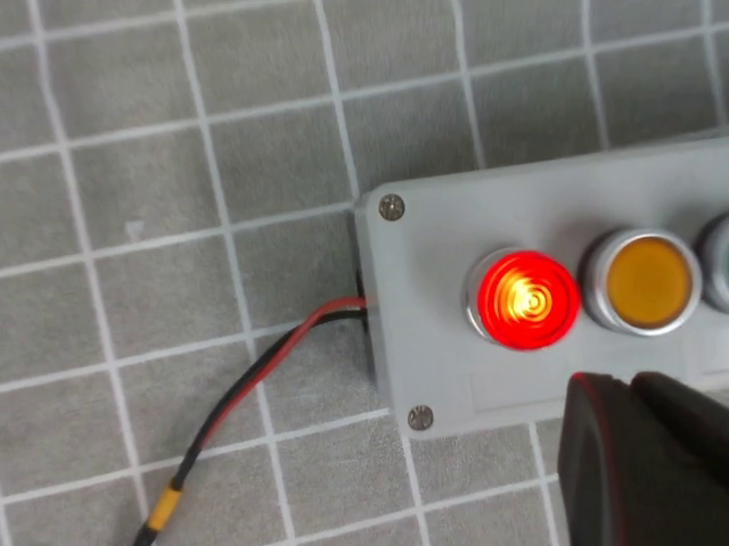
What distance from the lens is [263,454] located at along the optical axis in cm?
24.6

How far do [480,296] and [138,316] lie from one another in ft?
0.420

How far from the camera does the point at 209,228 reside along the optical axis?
0.243m

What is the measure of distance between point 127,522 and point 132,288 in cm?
8.2

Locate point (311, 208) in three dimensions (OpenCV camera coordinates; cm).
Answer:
(-1.6, -2.6, 24.6)

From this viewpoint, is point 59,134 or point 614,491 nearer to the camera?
point 614,491

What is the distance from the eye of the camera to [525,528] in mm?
256

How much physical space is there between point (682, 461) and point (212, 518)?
19.2 cm

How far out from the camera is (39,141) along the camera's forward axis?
0.779 feet

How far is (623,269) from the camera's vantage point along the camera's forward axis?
17.8 cm

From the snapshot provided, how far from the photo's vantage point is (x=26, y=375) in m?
0.238

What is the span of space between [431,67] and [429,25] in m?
0.015

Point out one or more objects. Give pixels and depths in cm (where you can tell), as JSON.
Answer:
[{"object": "amber button", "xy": [649, 281], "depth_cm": 17.8}, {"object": "glowing round red button", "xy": [526, 298], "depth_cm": 16.9}, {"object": "yellow band", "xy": [165, 507]}]

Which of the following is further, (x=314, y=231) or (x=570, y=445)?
(x=314, y=231)

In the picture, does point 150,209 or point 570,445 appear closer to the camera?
point 570,445

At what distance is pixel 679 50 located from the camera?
257 millimetres

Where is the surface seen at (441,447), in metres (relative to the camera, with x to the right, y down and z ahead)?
(0.031, 0.061, 0.252)

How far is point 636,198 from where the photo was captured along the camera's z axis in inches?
7.39
